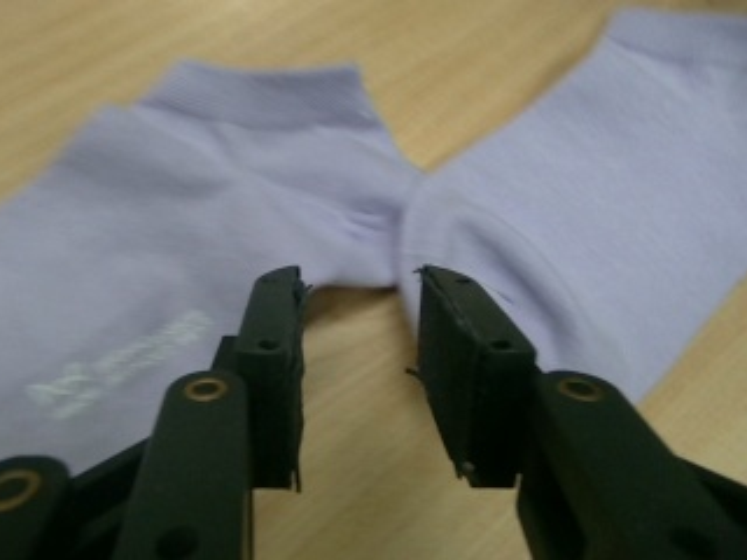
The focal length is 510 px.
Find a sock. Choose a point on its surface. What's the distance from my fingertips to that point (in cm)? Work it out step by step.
Where the fingertips would meet: pixel (351, 313), depth ≈ 11.4 cm
Sock: pixel (608, 213), depth ≈ 15.6 cm
Ahead = object depth − fingertip depth = 15.6 − 11.4 = 4.2 cm
Right of the fingertips ≈ 8.3 cm
Down from the fingertips ≈ -2.8 cm
Distance = √(ahead² + right² + down²) = √(4.2² + 8.3² + (-2.8)²) = 9.7 cm
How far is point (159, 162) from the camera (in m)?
0.15
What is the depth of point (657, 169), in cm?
16.4
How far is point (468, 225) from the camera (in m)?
0.14
